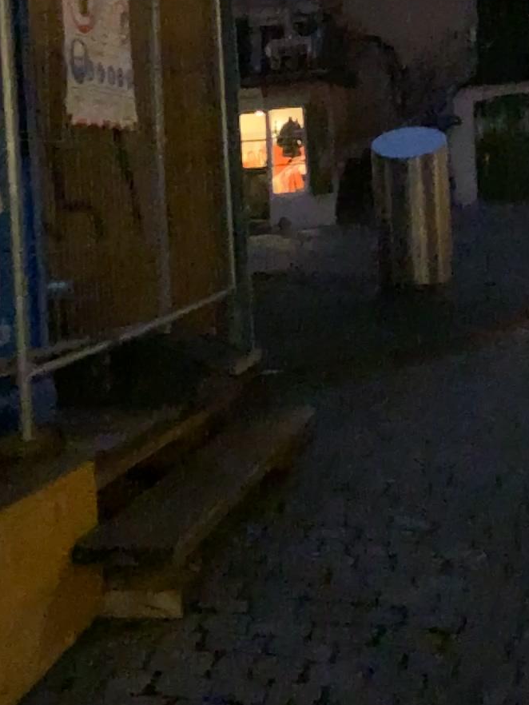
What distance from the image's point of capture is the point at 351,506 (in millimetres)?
4353

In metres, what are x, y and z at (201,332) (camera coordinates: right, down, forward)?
(-0.24, -0.08, 4.76)

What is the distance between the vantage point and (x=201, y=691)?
3022mm

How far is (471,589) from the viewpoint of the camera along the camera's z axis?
142 inches

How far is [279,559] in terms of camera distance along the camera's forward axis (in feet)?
12.7

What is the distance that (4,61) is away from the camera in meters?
3.19

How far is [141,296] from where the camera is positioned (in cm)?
428

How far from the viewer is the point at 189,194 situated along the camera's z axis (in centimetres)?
496

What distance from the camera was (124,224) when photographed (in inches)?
162

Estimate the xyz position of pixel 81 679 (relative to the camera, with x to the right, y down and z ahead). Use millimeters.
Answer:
(-443, 790, 3090)

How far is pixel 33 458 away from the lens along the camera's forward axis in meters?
3.40
